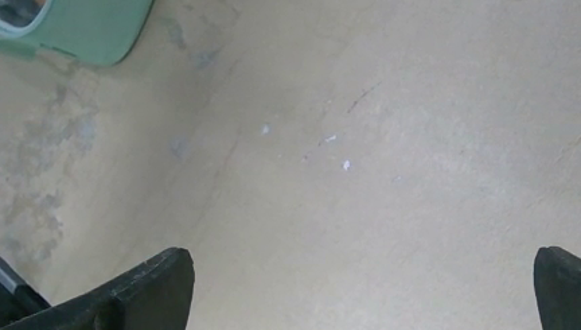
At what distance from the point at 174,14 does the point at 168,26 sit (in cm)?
1.1

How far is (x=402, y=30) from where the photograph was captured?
370mm

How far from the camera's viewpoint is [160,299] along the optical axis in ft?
0.424

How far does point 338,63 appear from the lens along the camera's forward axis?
39.5cm

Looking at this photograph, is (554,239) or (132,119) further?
(132,119)

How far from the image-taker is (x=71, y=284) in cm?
52.2

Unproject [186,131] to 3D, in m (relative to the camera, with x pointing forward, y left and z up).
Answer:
(0.466, 0.078, 0.025)

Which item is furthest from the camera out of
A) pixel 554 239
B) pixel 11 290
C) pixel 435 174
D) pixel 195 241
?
pixel 11 290

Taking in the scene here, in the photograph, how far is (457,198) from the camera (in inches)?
13.19

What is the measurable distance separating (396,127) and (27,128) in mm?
376

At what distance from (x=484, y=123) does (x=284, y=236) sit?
0.155 meters

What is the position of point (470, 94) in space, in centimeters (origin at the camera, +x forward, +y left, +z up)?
(33.9, -10.7, 4.2)

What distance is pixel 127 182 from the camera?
19.53 inches

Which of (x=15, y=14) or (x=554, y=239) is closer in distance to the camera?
(x=554, y=239)

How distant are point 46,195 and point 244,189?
0.733ft

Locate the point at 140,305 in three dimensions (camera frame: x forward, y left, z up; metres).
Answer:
(0.118, 0.029, -0.028)

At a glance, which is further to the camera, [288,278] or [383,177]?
[288,278]

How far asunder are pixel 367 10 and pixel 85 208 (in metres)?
0.296

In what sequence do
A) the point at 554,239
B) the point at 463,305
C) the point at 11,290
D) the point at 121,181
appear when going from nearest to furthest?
the point at 554,239
the point at 463,305
the point at 121,181
the point at 11,290

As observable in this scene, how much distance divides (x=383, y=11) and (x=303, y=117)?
0.290 feet

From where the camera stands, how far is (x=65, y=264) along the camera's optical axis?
0.528m

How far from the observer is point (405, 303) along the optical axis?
1.133ft

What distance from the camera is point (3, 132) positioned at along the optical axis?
23.69 inches
